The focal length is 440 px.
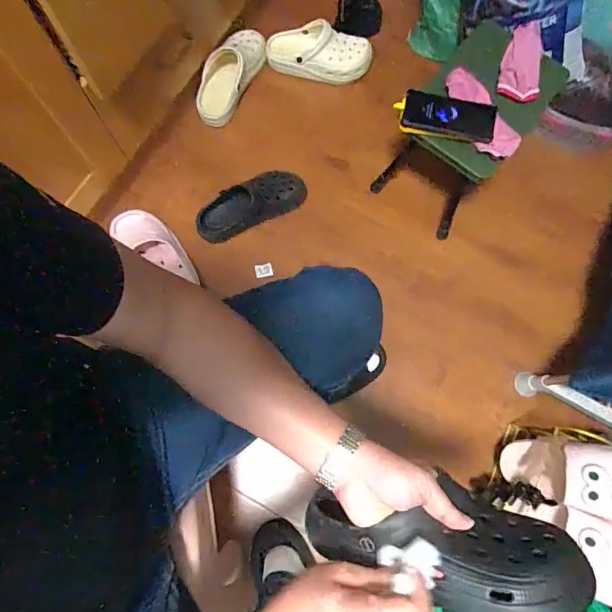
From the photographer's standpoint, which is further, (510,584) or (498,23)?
(498,23)

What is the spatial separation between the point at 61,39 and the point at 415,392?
0.947 m

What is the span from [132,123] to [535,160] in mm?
857

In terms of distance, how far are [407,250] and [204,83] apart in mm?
595

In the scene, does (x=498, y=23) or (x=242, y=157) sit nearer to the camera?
(x=498, y=23)

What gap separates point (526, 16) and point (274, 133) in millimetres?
590

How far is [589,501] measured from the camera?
66.8cm

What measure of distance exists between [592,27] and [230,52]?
764 millimetres

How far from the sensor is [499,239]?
1.027 m

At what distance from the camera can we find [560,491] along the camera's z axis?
70.5 centimetres

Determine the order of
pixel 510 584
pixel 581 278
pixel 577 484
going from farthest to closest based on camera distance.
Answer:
pixel 581 278
pixel 577 484
pixel 510 584

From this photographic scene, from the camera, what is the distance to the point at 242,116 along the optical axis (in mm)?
1070

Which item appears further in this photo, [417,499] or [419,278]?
[419,278]

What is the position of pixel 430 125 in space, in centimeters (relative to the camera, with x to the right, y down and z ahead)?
(21.3, -30.9, 76.3)

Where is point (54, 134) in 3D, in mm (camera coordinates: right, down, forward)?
(-440, -299, 777)

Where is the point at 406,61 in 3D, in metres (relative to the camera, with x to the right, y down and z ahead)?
(0.230, -0.560, 1.020)

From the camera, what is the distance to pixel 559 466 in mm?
723

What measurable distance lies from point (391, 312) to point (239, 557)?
0.625 m

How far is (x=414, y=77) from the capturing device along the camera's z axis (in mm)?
1045

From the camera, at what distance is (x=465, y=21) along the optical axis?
936 mm

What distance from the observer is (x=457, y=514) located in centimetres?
40.7

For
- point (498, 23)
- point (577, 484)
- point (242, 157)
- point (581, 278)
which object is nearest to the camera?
point (577, 484)

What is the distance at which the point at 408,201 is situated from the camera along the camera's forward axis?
40.88 inches
